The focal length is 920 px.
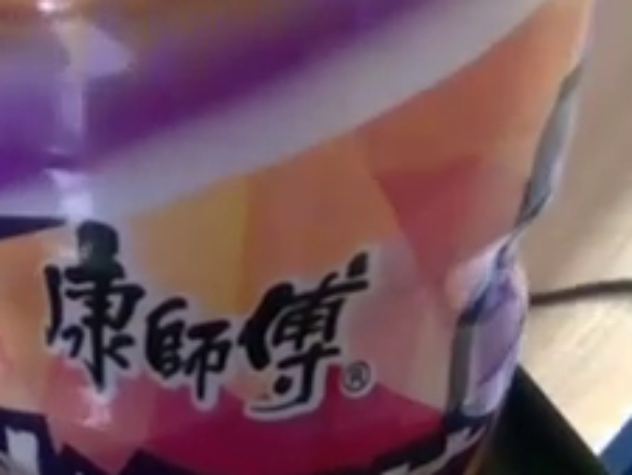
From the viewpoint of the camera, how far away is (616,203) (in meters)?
0.388

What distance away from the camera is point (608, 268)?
1.244 ft

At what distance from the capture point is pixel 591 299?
1.247 ft

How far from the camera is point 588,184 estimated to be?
412mm

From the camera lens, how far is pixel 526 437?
0.332 feet
